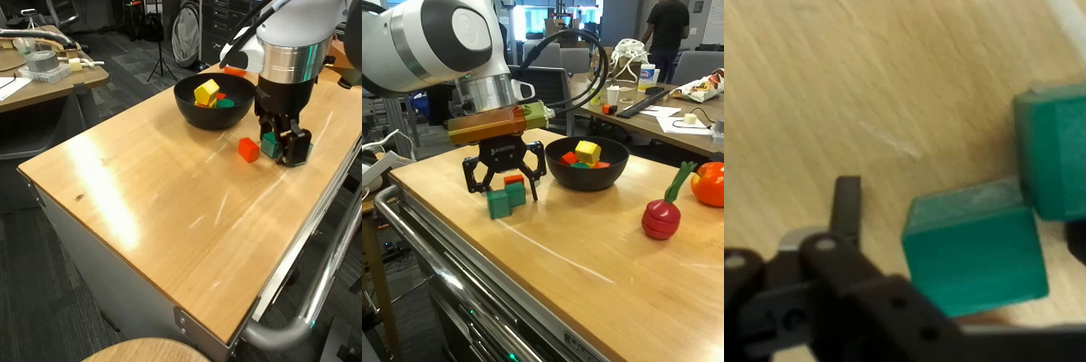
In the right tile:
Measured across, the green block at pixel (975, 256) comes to 3 cm.
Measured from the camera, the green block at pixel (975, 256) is 13 cm away.
